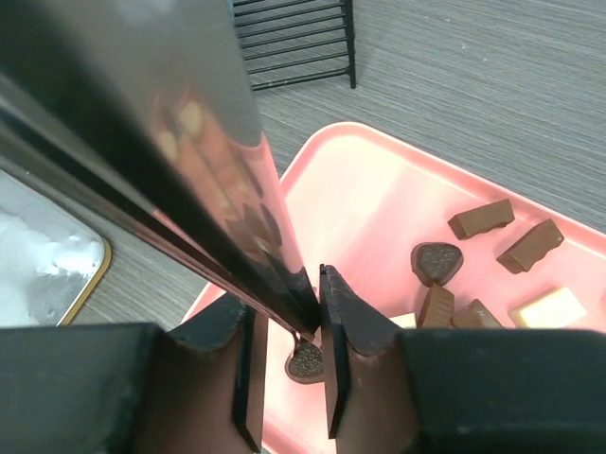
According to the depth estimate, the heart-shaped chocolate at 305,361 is 22.7 centimetres from the camera.
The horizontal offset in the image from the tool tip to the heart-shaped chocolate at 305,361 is 0.3 centimetres to the right.
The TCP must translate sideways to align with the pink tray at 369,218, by 4.9 centimetres to the right.
